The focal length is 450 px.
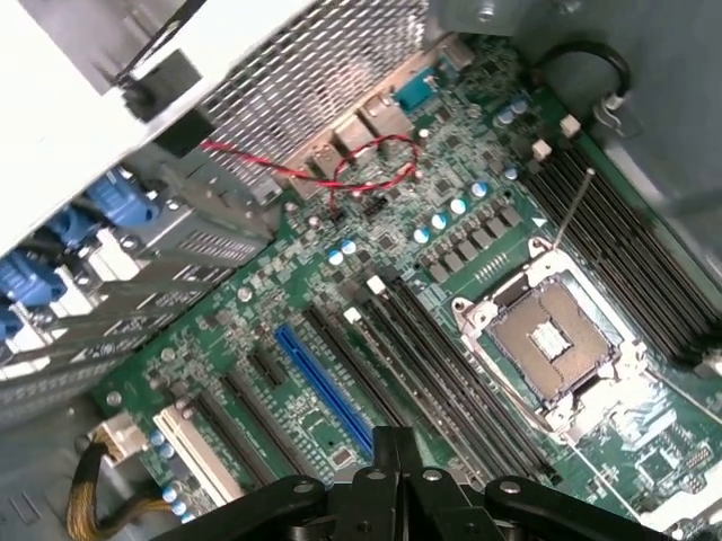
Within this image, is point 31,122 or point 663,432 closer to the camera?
point 663,432

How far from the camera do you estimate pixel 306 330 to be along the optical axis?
0.852 ft

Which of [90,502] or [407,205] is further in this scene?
[407,205]

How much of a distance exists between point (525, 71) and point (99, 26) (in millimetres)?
266

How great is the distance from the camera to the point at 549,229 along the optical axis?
0.25 metres

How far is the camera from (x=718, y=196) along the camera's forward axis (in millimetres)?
208

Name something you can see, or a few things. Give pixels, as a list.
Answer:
- thin red wire (361, 169)

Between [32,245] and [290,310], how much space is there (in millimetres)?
139

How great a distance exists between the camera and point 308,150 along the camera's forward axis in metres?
0.23

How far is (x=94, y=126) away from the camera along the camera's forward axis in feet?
0.36

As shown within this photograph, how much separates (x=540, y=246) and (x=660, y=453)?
5.32 inches

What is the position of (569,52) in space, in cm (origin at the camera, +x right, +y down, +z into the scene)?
(10.1, -10.8, 21.3)

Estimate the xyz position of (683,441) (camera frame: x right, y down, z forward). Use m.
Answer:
(0.182, 0.093, 0.248)

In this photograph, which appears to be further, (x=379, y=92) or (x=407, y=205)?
(x=407, y=205)

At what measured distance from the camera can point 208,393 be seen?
10.18 inches

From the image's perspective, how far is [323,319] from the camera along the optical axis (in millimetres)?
249

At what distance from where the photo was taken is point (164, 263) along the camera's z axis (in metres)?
0.18

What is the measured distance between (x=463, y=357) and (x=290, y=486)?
0.553 feet
